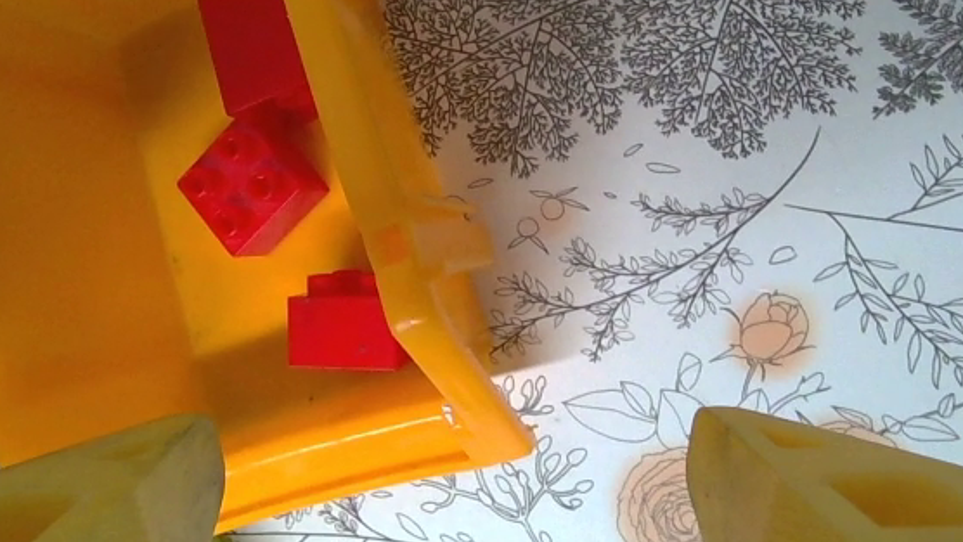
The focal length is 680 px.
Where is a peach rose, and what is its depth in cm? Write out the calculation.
Position in the image: (773, 328)
Edges: (771, 293), (771, 362)
Apparent size = 362 - 293 = 69 px
Physical size: about 1.9 cm
Depth = focal length * physical size / apparent size = 680 * 1.9 / 69 = 18.7 cm
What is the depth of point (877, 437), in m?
0.172
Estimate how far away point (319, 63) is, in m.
0.137
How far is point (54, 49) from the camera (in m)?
0.213
